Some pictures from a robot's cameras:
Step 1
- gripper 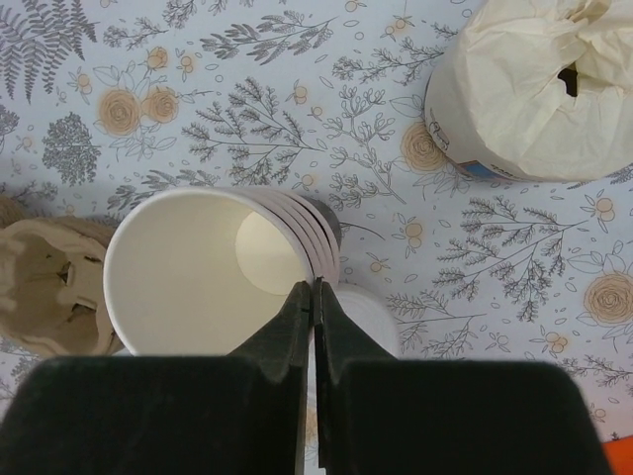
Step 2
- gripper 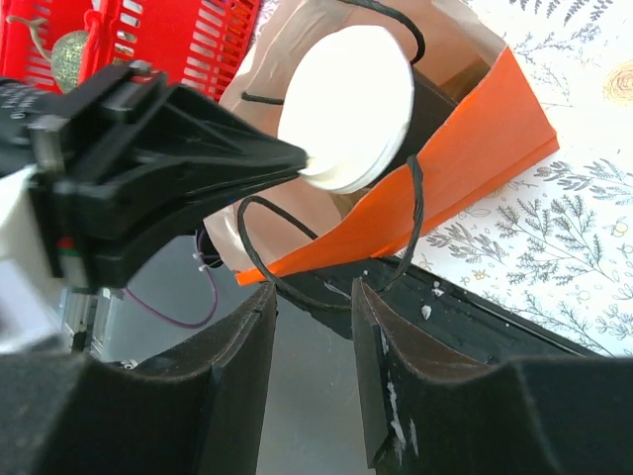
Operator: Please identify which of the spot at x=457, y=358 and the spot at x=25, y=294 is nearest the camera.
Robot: spot at x=457, y=358
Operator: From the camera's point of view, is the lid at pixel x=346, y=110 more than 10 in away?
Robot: no
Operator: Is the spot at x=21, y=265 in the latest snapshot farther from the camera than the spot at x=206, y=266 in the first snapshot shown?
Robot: no
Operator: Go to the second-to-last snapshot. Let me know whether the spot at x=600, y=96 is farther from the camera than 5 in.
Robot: yes
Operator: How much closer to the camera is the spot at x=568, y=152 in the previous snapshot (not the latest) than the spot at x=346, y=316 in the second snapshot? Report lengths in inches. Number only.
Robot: 13.3
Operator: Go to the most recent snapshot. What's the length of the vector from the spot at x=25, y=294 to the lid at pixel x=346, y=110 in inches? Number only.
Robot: 6.2
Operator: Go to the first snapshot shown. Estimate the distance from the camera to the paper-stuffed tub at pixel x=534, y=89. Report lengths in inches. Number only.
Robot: 6.9
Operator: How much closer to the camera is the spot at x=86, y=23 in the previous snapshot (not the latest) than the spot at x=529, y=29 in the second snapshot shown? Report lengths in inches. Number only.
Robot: 2.2
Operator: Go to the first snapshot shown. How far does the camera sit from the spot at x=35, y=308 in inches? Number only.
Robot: 12.2
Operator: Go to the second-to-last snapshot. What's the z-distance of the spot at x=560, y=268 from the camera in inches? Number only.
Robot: 11.6
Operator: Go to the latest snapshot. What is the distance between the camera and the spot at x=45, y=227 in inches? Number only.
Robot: 5.4
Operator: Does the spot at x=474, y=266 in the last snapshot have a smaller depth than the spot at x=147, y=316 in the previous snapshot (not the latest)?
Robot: no
